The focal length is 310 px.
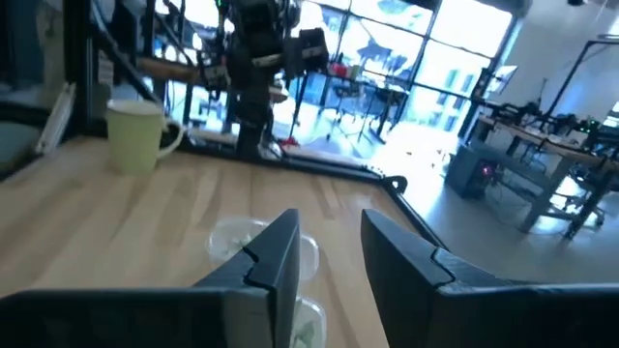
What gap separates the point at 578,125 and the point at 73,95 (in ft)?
13.719

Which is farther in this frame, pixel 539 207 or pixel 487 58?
pixel 487 58

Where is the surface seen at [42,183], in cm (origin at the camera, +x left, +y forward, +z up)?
(41.7, 48.8, -1.7)

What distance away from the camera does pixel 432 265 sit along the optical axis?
6.8cm

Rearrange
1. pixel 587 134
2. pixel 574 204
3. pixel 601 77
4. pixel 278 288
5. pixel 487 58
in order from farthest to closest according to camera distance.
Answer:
pixel 487 58
pixel 601 77
pixel 574 204
pixel 587 134
pixel 278 288

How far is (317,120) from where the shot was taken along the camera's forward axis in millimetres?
4670

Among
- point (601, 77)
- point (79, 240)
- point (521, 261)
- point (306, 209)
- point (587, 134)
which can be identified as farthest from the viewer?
point (601, 77)

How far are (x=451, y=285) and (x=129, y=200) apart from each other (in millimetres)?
546

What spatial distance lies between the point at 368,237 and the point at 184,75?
1671mm

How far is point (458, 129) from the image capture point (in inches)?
183.28

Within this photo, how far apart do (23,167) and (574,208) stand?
4237mm

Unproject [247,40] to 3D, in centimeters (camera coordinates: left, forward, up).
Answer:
(8.5, 43.5, 18.3)

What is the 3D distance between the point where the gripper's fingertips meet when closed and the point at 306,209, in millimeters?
524

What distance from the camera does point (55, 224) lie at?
415mm

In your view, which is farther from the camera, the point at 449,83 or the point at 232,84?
the point at 449,83

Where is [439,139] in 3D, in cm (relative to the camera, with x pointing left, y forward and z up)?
(-192.0, 462.9, 47.9)

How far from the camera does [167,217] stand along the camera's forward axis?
0.494 metres

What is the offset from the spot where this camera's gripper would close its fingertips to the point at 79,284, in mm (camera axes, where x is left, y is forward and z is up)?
(263, 235, -105)

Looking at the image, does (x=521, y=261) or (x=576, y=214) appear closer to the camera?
(x=521, y=261)

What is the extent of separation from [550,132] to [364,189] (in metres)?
3.682

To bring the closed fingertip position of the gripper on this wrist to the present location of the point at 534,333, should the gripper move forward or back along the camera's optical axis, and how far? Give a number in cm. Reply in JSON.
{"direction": "back", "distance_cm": 7.0}

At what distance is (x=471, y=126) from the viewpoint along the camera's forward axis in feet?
13.299

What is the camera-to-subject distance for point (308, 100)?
4.542m

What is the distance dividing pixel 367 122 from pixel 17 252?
178.58 inches

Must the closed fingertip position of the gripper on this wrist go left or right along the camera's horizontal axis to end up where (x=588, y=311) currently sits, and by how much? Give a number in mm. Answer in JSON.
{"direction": "right", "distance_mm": 22}

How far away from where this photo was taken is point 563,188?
130.36 inches

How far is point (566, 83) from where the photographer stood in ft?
13.206
